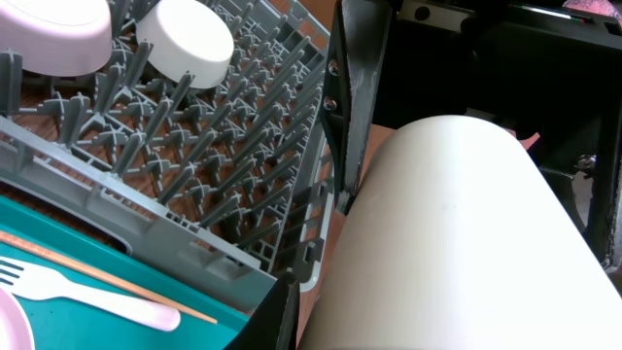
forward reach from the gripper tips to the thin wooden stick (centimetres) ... 14.5
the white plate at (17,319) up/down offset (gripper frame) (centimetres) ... down 12.5
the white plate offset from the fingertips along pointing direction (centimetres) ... 9.1
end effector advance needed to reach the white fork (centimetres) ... 12.0
